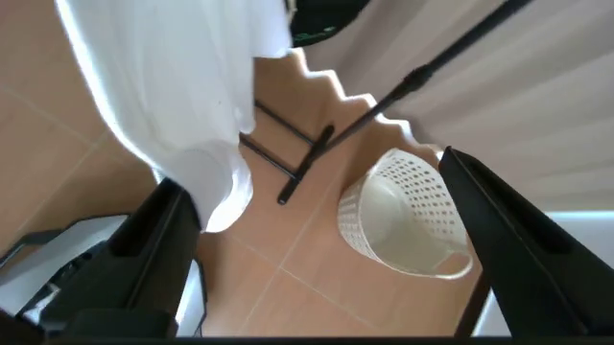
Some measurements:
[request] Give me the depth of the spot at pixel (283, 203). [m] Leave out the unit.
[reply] 1.293
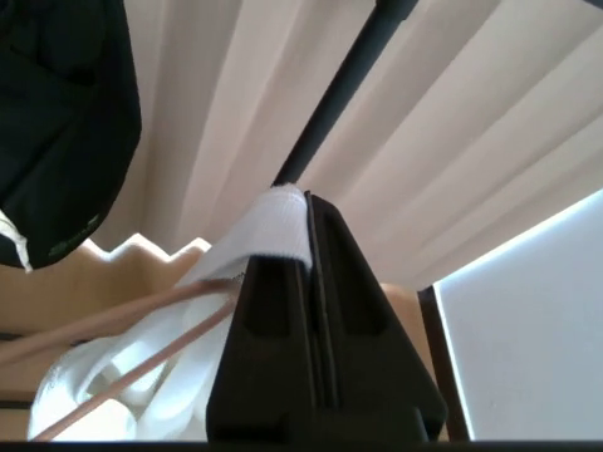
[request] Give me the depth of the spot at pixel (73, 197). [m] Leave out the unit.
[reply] 0.507
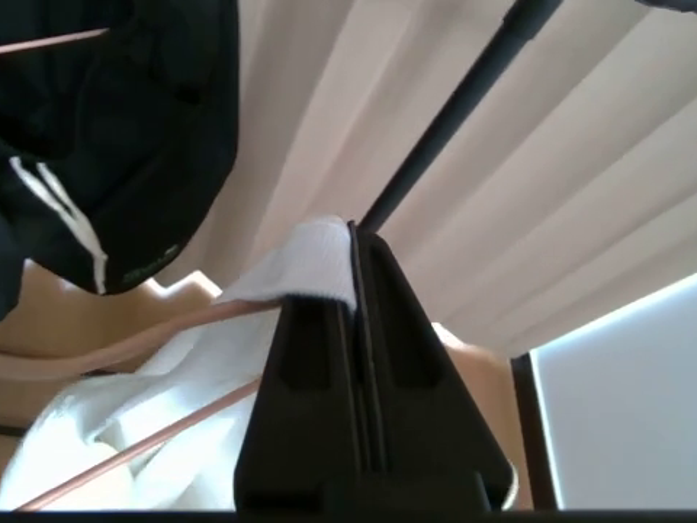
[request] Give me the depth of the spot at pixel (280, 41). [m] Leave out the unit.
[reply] 0.775
